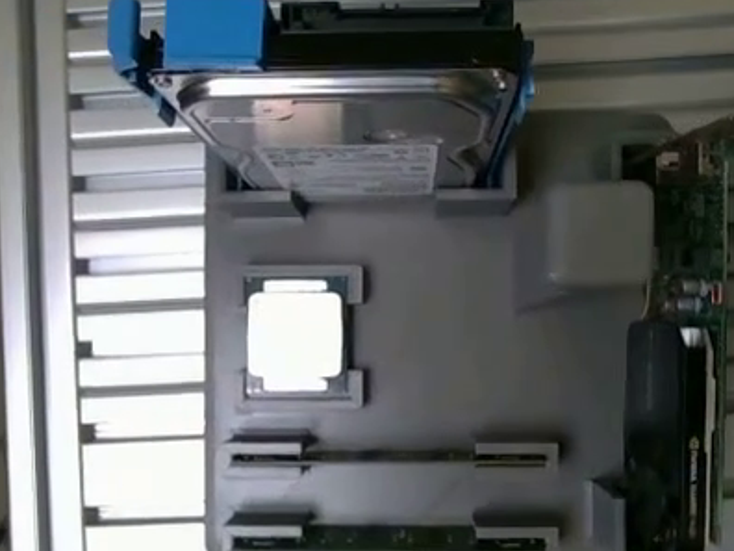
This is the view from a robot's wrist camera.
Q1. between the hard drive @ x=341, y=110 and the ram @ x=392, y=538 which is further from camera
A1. The ram is deeper.

